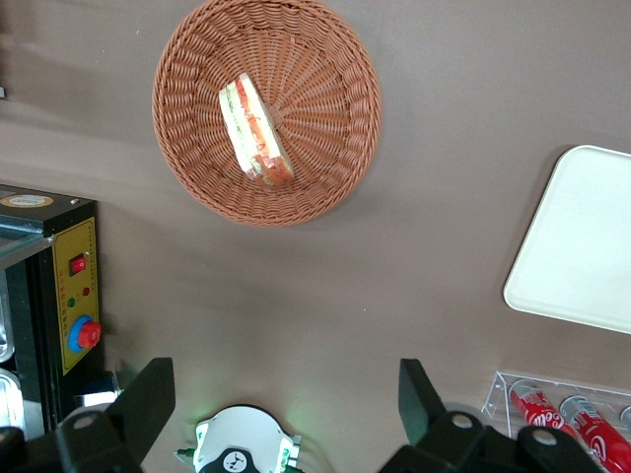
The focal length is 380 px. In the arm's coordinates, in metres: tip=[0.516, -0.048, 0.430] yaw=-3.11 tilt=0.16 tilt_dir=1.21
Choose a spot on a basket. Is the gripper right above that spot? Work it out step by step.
Basket: at (329, 172)
Spot straight below the gripper: (324, 192)
Offset right in the picture ≈ 0.006 m
Offset up in the picture ≈ 0.024 m
Picture right, in the arm's axes = (cos(yaw), sin(yaw)) = (cos(-3.11), sin(-3.11)) = (-1.000, -0.032)
Picture up, in the arm's axes = (-sin(yaw), cos(yaw)) = (0.032, -1.000)
Move = offset right × picture right + offset up × picture up = 0.006 × (-1.000, -0.032) + 0.024 × (0.032, -1.000) = (-0.005, -0.024) m
Goal = tip + move = (0.516, -0.048) + (-0.005, -0.024) = (0.511, -0.072) m
Distance to move = √((-0.005)² + (-0.024)²) = 0.025 m
Lined up (within 0.02 m)? 0.025 ≥ 0.02, so no
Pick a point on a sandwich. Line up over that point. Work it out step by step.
Sandwich: at (254, 132)
Spot straight below the gripper: (324, 192)
Offset right in the picture ≈ -0.079 m
Offset up in the picture ≈ 0.085 m
Picture right, in the arm's axes = (cos(yaw), sin(yaw)) = (cos(-3.11), sin(-3.11)) = (-1.000, -0.032)
Picture up, in the arm's axes = (-sin(yaw), cos(yaw)) = (0.032, -1.000)
Move = offset right × picture right + offset up × picture up = -0.079 × (-1.000, -0.032) + 0.085 × (0.032, -1.000) = (0.082, -0.082) m
Goal = tip + move = (0.516, -0.048) + (0.082, -0.082) = (0.598, -0.130) m
Distance to move = √(0.082² + (-0.082)²) = 0.116 m
Lined up to begin with (within 0.02 m)? 0.116 ≥ 0.02, so no
